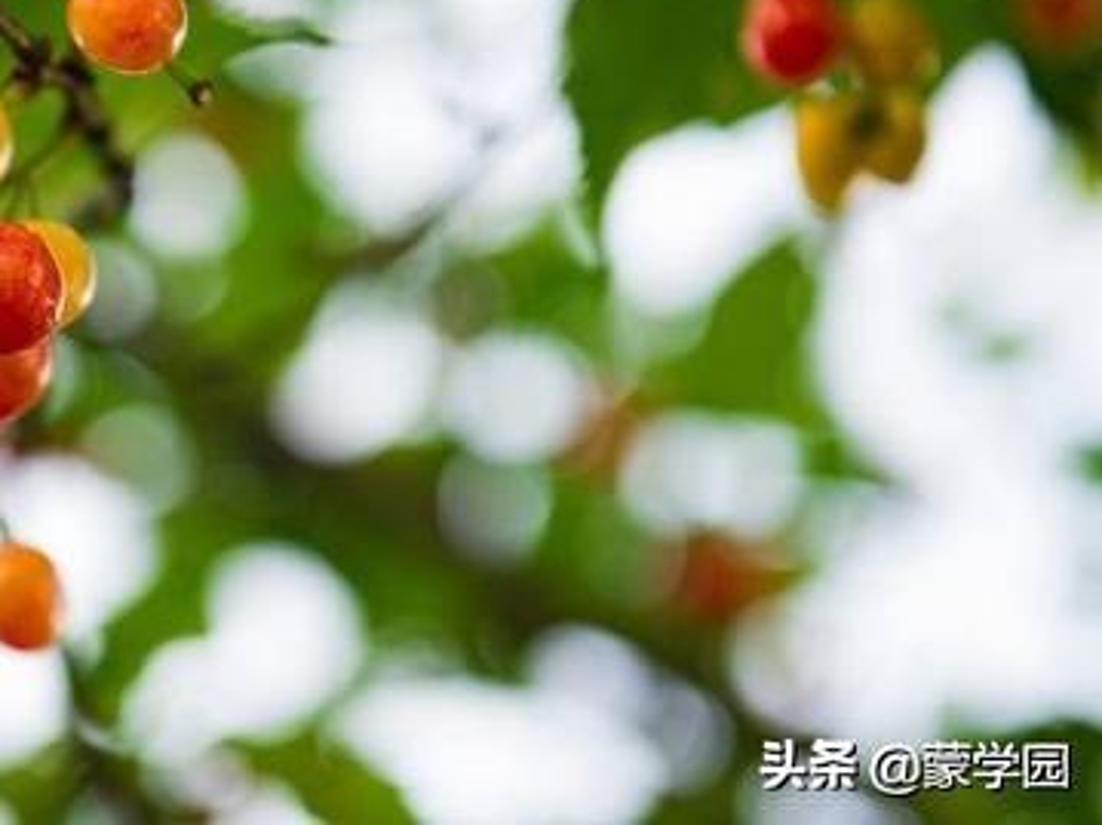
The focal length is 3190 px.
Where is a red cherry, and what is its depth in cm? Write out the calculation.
Pixel: (7, 289)
Opposite edges: (4, 225), (7, 351)
Apparent size = sqrt((7 - 4)^2 + (351 - 225)^2) = 126 px
Real size ≈ 1.4 cm
Depth = focal length * real size / apparent size = 3190 * 1.4 / 126 = 35.4 cm
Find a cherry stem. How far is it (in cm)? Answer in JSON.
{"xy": [50, 78], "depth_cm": 39.8}
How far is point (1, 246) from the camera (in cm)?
36.6
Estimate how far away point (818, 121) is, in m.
0.473
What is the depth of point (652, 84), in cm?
49.2
